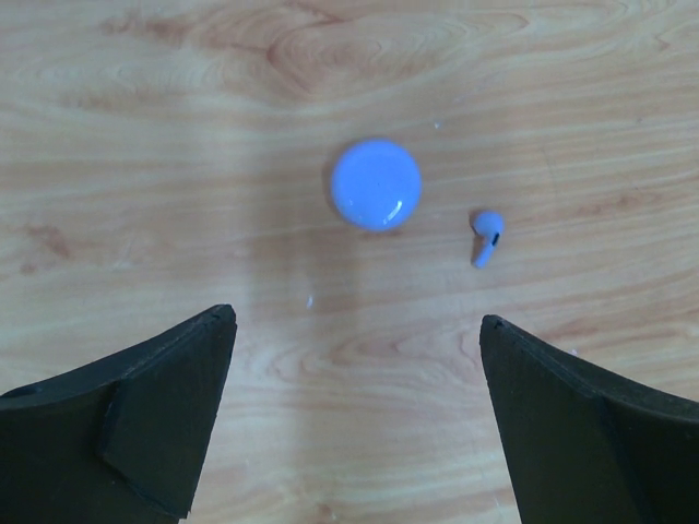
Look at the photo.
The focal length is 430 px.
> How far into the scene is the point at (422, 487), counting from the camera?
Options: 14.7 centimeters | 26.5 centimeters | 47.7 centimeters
26.5 centimeters
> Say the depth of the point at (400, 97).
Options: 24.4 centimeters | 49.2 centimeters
24.4 centimeters
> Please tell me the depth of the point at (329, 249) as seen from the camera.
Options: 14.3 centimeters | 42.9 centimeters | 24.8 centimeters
24.8 centimeters
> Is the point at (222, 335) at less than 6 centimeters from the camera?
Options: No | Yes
No
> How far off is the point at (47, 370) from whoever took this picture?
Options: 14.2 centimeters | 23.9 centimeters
23.9 centimeters
